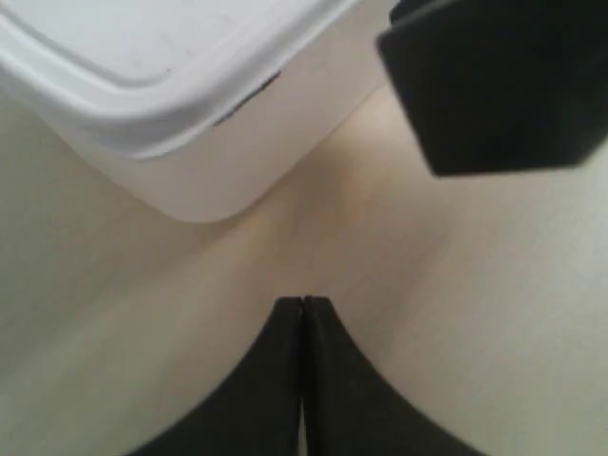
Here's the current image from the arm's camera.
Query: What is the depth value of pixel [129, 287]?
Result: Approximately 15.6 cm
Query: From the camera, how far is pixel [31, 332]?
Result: Approximately 15.2 cm
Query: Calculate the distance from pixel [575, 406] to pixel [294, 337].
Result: Approximately 8.4 cm
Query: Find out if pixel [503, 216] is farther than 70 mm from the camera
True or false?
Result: True
